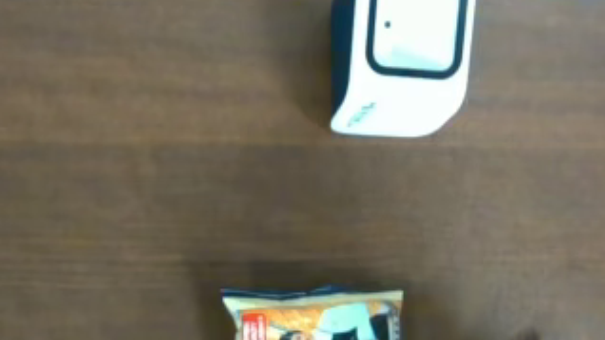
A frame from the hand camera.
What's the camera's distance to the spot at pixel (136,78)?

45.8 centimeters

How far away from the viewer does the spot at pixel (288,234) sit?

46.2 centimeters

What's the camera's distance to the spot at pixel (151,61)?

46.4 centimeters

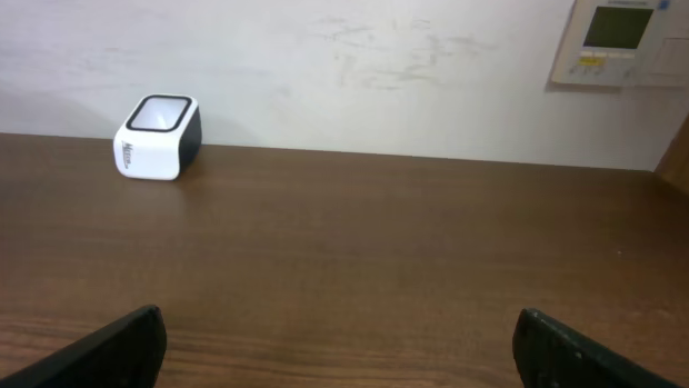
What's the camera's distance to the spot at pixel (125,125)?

49.5 centimeters

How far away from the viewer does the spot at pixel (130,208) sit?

44.1 centimeters

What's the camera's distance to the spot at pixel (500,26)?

55.2 centimeters

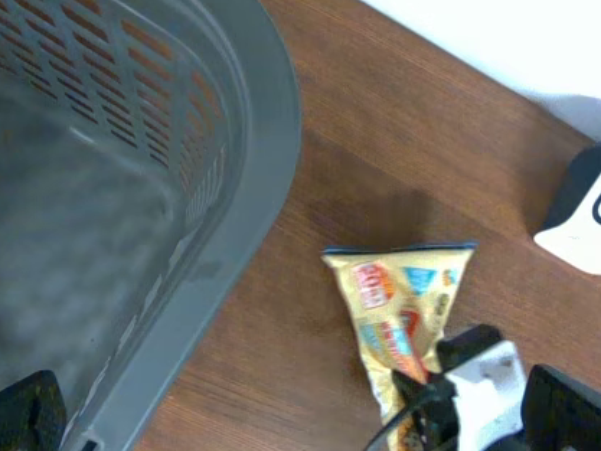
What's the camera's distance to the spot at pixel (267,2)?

46.9 centimeters

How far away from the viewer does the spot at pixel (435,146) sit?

48.7 centimeters

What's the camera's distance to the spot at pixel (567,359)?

49.2 centimeters

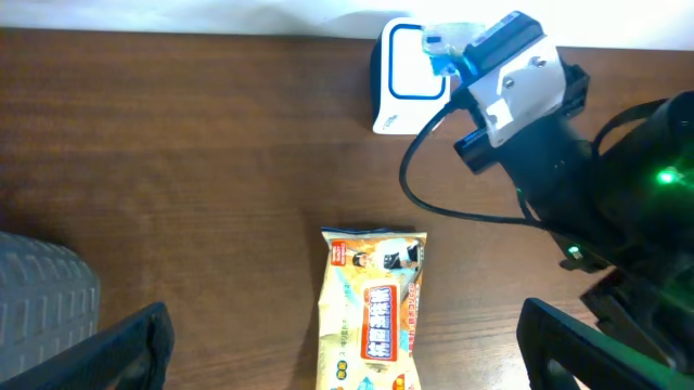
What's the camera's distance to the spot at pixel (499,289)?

48.1 centimeters

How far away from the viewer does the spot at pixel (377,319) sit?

41.3 centimeters

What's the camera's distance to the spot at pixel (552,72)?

21.8 centimeters

